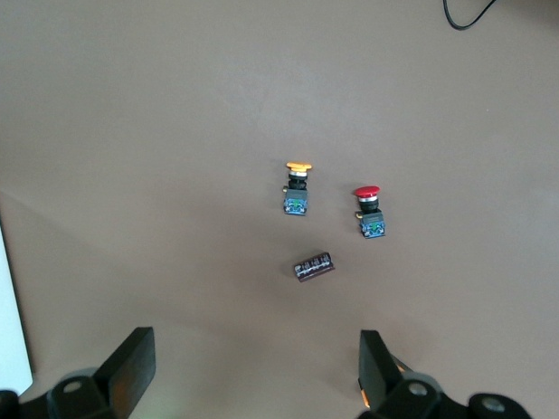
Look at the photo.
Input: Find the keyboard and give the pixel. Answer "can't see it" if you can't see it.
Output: can't see it
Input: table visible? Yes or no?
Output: yes
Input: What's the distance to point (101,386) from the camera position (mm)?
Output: Roughly 115 mm from the viewpoint.
